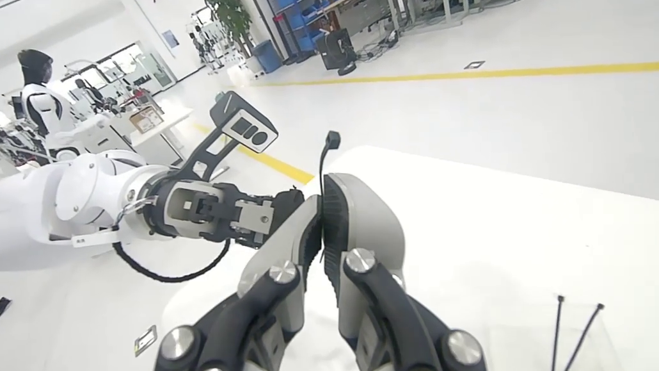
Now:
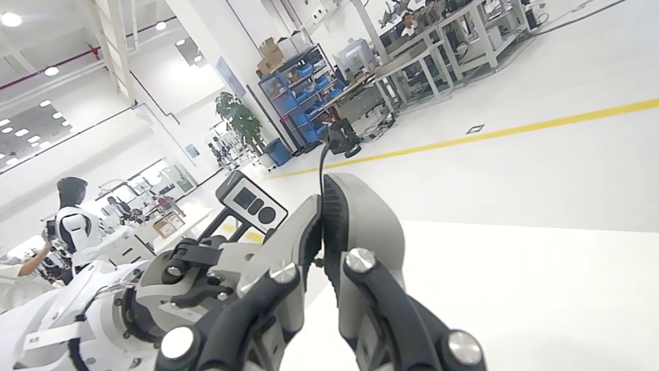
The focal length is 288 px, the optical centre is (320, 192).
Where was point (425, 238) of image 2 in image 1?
[387, 165]
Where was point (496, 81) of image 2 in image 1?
[514, 12]
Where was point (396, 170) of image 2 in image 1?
[386, 97]
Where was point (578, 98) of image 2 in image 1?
[583, 48]
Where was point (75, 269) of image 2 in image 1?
[49, 152]
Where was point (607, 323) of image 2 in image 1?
[494, 241]
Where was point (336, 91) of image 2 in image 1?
out of view
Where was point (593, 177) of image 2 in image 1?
[562, 132]
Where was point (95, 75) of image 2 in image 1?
out of view
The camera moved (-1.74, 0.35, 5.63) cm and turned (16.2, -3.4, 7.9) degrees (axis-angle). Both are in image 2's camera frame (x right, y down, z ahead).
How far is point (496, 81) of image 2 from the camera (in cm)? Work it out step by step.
Same point in image 1: (514, 12)
Lens distortion: small
Without the rotation = (514, 12) rotated by (-16.2, 3.4, -7.9) degrees = (493, 84)
Parallax in x = 493 - 496 = -3 px, too small to triangulate
Estimated depth ~ 301.7 cm
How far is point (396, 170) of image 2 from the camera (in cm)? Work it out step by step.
Same point in image 1: (386, 97)
Lens distortion: small
Without the rotation = (386, 97) rotated by (-16.2, 3.4, -7.9) degrees = (392, 172)
Parallax in x = 392 - 396 = -4 px, too small to triangulate
Estimated depth ~ 262.3 cm
